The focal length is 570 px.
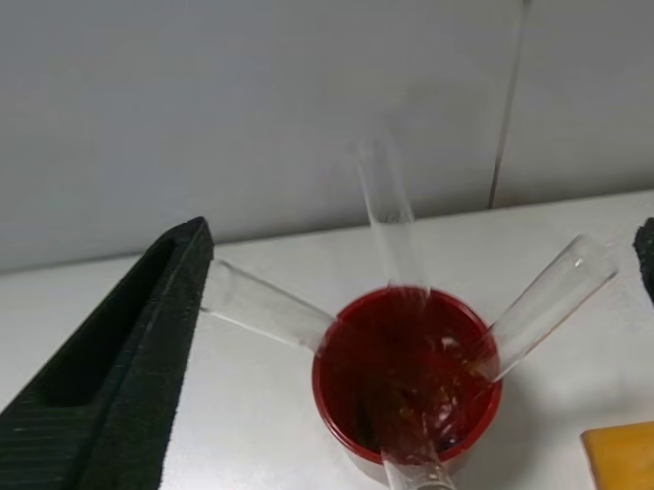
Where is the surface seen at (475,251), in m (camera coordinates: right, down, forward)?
(0.098, 0.005, 0.366)

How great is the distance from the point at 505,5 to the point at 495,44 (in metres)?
0.022

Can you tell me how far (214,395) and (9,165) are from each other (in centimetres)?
17.4

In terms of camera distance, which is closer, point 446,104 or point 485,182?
point 446,104

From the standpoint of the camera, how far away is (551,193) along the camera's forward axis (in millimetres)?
384

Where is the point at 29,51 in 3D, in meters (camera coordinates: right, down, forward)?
(-0.135, -0.088, 0.271)

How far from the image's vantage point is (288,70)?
0.288 metres

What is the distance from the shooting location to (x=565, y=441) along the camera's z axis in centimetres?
29.6

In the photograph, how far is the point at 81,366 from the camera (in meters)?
0.086

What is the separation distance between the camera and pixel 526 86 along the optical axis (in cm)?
30.5

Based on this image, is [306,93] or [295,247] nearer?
[306,93]

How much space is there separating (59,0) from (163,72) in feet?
0.170

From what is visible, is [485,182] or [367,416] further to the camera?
[485,182]

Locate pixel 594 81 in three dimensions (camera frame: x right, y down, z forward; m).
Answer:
(0.150, -0.092, 0.304)

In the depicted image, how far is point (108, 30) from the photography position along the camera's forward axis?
26.5cm

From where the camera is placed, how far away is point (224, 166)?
34.4cm

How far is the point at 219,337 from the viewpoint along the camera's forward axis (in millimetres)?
362

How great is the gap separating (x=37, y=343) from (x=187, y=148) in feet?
0.555

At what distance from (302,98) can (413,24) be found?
7.0cm

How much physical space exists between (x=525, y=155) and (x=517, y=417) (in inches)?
6.38

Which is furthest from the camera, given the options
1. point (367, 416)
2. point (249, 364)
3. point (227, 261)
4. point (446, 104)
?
point (227, 261)

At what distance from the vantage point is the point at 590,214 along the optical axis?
1.207 ft

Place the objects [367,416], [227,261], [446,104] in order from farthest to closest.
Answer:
[227,261], [446,104], [367,416]
